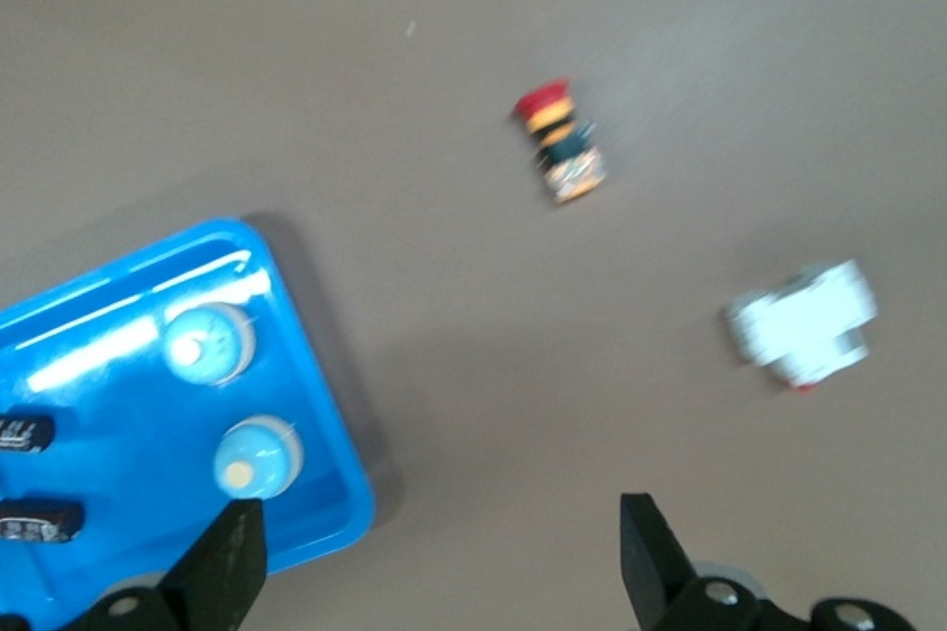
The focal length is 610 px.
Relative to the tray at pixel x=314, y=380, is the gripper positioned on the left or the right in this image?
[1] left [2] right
[2] right

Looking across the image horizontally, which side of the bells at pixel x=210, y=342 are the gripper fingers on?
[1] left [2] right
[2] right

